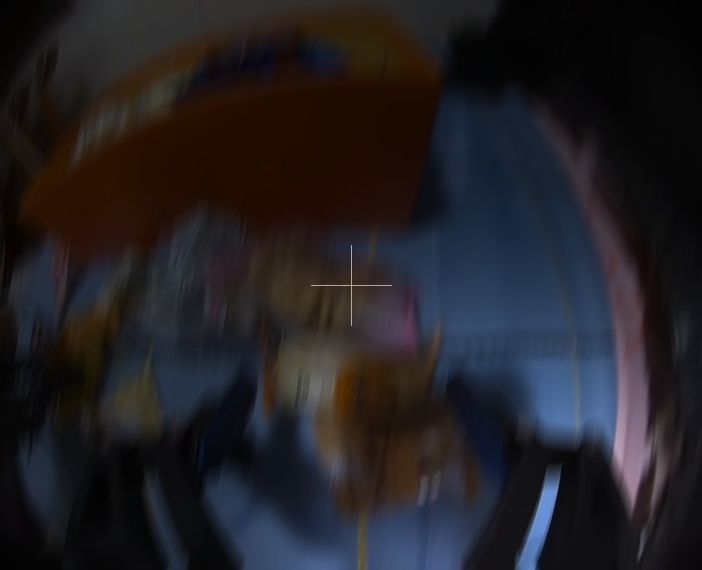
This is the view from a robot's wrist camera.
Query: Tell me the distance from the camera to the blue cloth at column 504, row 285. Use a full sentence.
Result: The blue cloth at column 504, row 285 lies at roughly 0.167 metres from the camera.
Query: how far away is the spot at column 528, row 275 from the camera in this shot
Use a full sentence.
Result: The spot at column 528, row 275 sits 0.170 metres from the camera.
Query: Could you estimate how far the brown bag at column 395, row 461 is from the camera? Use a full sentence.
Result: The estimated depth of the brown bag at column 395, row 461 from the camera is 0.102 metres.
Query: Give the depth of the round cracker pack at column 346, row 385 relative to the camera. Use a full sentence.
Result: The round cracker pack at column 346, row 385 appears at a camera distance of 0.124 metres.
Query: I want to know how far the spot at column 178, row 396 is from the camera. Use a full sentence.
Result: Along the camera's viewing axis, the spot at column 178, row 396 is 0.143 metres out.
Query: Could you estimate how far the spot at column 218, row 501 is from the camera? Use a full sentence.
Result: Measured from the camera, the spot at column 218, row 501 is 0.117 metres away.
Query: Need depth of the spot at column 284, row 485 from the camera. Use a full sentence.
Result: The distance from the camera to the spot at column 284, row 485 is 0.124 metres.
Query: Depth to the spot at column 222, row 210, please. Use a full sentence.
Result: The distance between the lens and the spot at column 222, row 210 is 0.145 metres.
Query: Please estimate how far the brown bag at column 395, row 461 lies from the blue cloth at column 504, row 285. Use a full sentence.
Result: The actual distance between the brown bag at column 395, row 461 and the blue cloth at column 504, row 285 is close to 0.135 metres.
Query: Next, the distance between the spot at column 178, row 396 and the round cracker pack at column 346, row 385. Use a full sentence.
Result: Measured point to point, the spot at column 178, row 396 and the round cracker pack at column 346, row 385 are 0.115 metres apart.
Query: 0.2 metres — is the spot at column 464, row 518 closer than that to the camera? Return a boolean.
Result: True
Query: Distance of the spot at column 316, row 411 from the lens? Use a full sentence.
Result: Judging by eye, the spot at column 316, row 411 is 0.130 metres from the camera.
